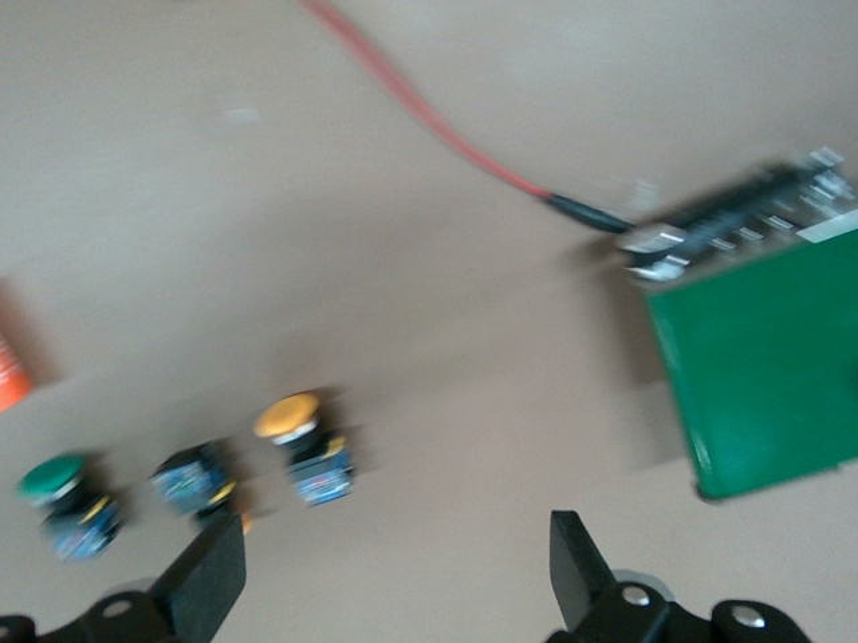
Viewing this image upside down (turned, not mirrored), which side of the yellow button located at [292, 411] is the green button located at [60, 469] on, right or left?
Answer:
right
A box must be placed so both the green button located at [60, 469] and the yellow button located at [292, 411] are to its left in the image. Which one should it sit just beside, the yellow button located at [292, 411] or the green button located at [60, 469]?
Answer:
the yellow button
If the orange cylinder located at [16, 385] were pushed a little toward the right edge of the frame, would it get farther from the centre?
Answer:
no
